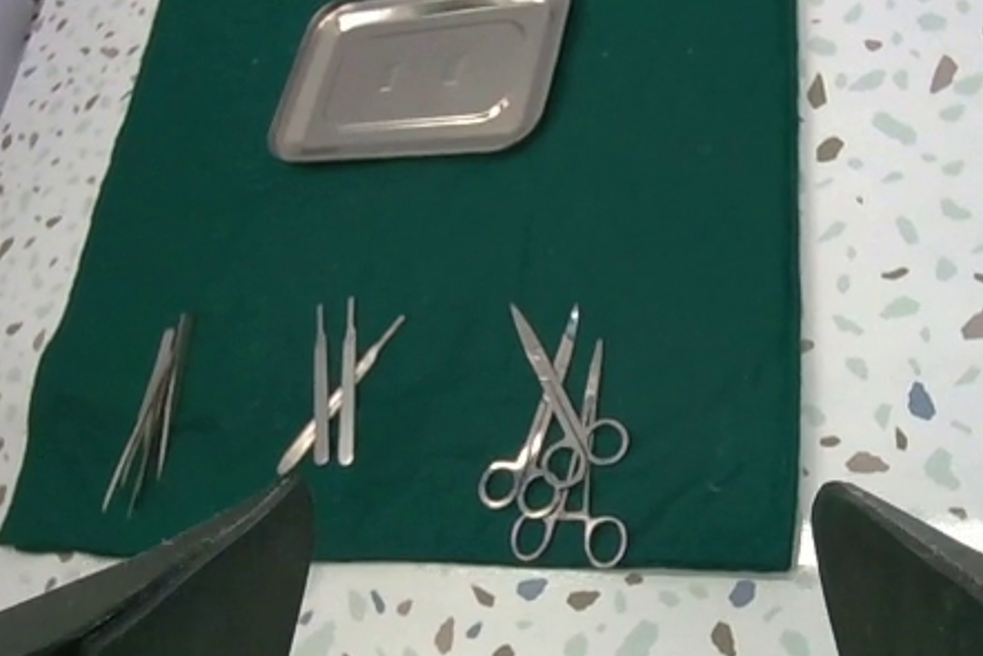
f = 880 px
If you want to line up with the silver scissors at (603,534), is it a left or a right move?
right

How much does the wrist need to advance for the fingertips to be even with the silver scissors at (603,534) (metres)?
0.18 m

